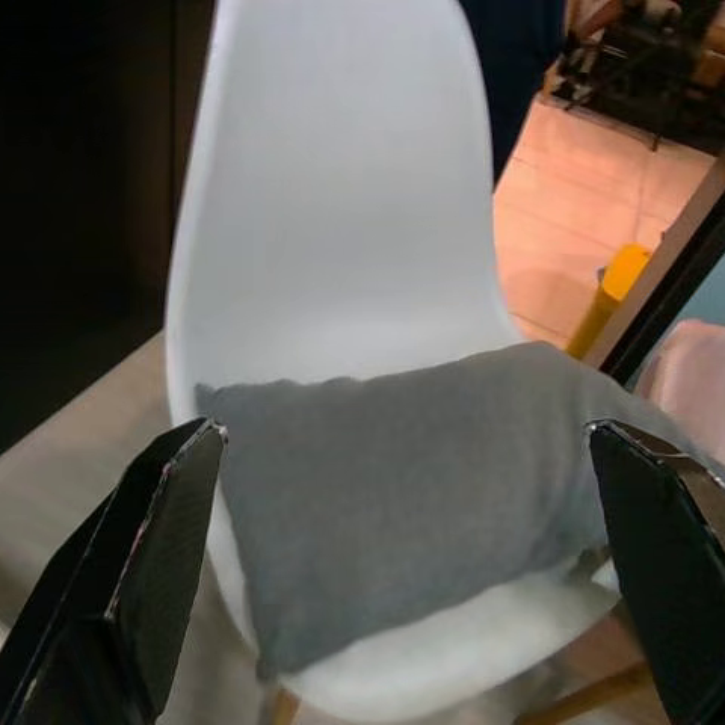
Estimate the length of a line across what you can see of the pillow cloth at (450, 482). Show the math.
Physical size ≈ 36.6 cm
Endpoints: (234, 532), (677, 431)
Size in the image = √((677 - 234)² + (532 - 431)²) = 454 px
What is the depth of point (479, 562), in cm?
42.0
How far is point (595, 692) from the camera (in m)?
0.79
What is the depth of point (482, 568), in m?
0.42
